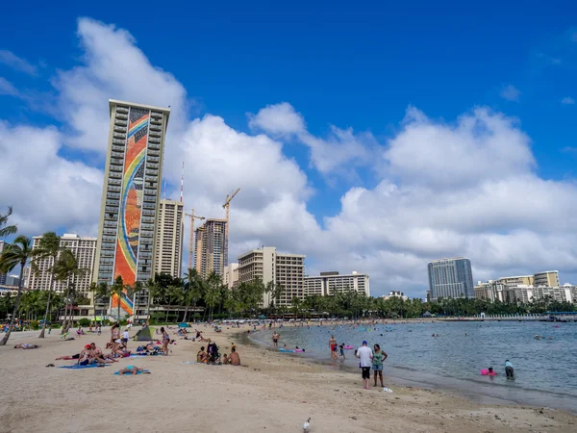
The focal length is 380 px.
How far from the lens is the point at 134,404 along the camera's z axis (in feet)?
35.5

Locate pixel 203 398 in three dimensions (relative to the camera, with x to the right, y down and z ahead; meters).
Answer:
(-2.69, 5.77, 12.02)

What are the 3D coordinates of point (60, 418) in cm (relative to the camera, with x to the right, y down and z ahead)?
(-555, 490, 923)

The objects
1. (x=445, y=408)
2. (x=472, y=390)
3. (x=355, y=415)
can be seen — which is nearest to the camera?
(x=355, y=415)

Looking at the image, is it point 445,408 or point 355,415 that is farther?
point 445,408

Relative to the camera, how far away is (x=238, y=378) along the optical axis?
1808 centimetres

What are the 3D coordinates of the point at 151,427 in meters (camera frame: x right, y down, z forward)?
(-3.13, 4.83, 8.69)

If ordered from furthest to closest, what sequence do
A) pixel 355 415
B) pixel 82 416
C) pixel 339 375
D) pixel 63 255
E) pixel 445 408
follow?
pixel 63 255
pixel 339 375
pixel 445 408
pixel 355 415
pixel 82 416

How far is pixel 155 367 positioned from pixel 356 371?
13.2 meters

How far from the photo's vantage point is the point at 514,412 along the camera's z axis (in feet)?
46.7

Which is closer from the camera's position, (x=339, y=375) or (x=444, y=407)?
(x=444, y=407)

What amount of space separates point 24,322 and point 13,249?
184ft

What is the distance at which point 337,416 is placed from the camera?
11.4 m

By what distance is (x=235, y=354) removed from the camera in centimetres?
2433

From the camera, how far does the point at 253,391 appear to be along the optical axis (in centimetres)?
1444

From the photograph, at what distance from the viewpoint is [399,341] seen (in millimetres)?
59312

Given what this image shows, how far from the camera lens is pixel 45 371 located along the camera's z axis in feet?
53.0

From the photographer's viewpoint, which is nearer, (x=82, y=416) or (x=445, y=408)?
(x=82, y=416)

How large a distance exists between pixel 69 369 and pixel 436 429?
15.3 meters

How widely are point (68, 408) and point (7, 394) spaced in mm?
2976

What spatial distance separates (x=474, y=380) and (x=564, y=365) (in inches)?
575

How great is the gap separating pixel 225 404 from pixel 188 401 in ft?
3.78

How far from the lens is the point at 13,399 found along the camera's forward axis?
10.8 m
